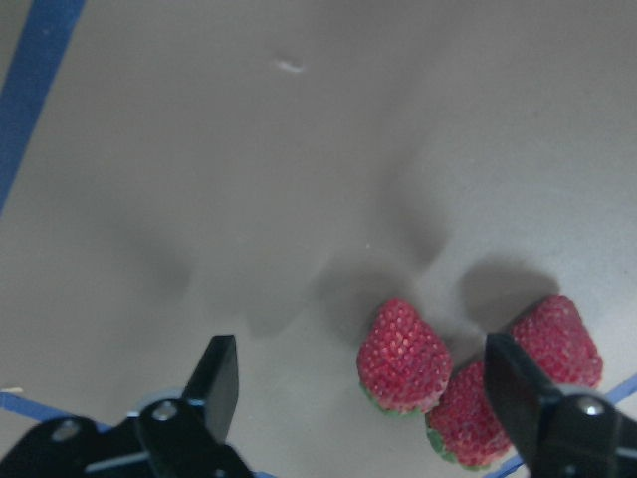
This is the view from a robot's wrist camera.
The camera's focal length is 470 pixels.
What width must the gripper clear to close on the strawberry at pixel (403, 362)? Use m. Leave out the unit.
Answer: 0.030
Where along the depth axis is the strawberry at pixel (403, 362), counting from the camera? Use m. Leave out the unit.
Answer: 0.148
